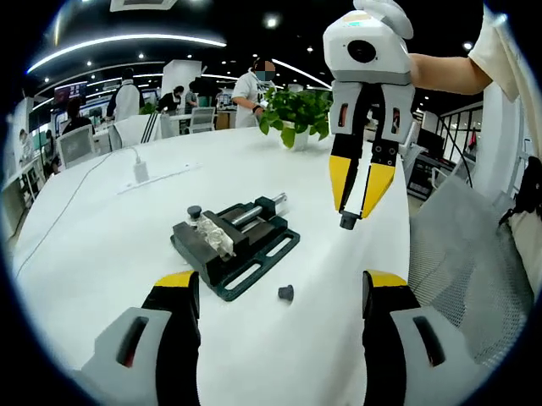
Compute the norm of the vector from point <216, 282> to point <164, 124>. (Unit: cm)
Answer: 113.4 cm
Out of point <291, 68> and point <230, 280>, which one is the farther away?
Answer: point <291, 68>
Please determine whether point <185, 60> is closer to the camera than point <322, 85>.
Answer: yes
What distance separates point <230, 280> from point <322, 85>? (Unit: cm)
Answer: 620.8 cm
